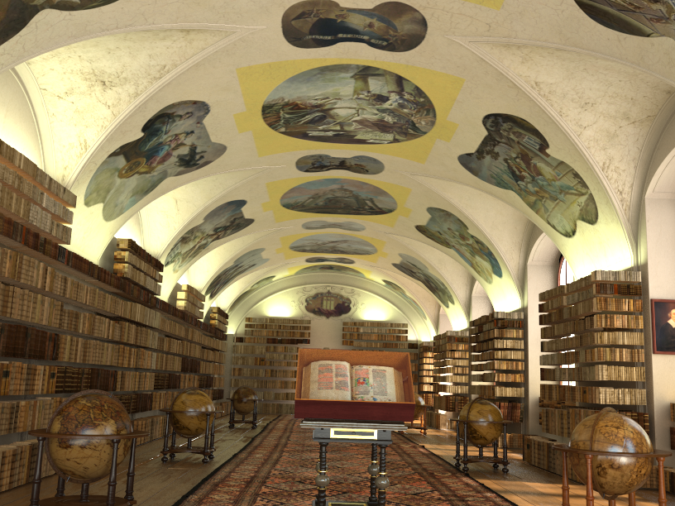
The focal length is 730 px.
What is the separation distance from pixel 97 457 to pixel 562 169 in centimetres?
1059

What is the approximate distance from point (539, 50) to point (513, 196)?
20.1ft

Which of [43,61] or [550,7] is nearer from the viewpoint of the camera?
[550,7]

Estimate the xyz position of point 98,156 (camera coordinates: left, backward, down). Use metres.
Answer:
(4.51, -13.81, -1.81)

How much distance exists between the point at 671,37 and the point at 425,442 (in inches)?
578

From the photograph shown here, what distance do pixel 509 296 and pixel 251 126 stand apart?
1050 cm

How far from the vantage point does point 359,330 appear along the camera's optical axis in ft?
125

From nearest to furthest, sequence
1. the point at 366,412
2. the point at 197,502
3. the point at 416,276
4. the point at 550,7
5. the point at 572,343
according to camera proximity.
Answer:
the point at 366,412 < the point at 197,502 < the point at 550,7 < the point at 572,343 < the point at 416,276

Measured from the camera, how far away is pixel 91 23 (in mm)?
10258

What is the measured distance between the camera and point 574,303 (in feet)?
49.4

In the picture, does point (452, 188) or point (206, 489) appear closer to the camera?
point (206, 489)

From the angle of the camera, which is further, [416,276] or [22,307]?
[416,276]

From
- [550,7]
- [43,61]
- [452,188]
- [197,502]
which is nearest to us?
[197,502]

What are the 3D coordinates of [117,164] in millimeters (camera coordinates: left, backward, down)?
(4402, -14713, -1784)

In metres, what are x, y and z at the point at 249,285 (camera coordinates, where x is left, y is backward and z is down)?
(4.40, -36.70, 1.63)

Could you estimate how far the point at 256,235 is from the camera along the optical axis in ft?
91.2

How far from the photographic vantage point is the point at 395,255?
1210 inches

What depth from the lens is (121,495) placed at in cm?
1005

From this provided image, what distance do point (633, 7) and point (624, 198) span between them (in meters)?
5.08

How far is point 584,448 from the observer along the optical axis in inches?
318

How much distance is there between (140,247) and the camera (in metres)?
18.3

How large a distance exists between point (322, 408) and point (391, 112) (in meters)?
9.57

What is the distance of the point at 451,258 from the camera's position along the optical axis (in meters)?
28.4
